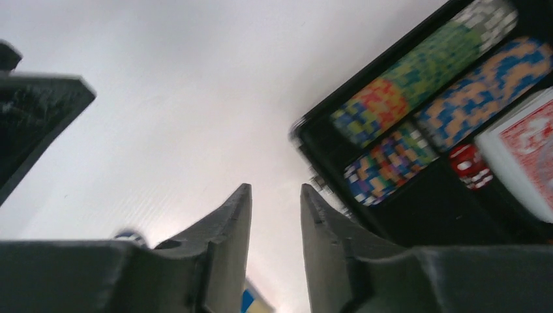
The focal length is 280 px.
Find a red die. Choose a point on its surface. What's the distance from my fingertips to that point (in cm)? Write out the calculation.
Where the fingertips would meet: at (275, 188), depth ≈ 14.9 cm
Red die: at (467, 162), depth ≈ 22.6 cm
Forward = object depth − fingertip depth = 22.6 − 14.9 = 7.7 cm
Right of the fingertips ≈ 15.4 cm
Down from the fingertips ≈ -1.2 cm
Distance = √(forward² + right² + down²) = √(7.7² + 15.4² + (-1.2)²) = 17.3 cm
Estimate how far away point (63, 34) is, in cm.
28.6
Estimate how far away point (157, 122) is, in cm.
27.6
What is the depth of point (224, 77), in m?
0.27
